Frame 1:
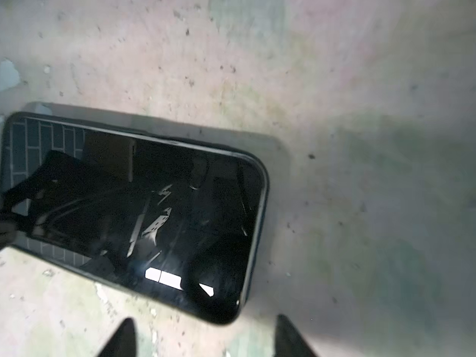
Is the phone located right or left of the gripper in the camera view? left
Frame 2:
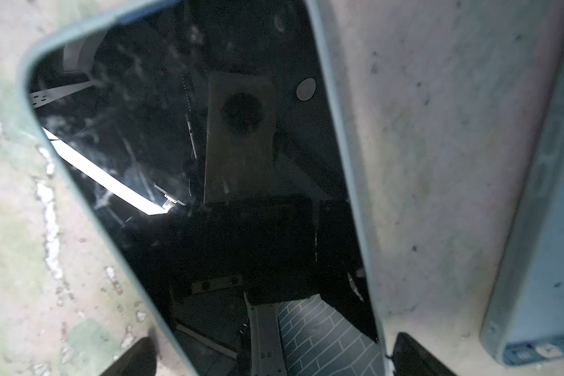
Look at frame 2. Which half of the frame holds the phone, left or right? left
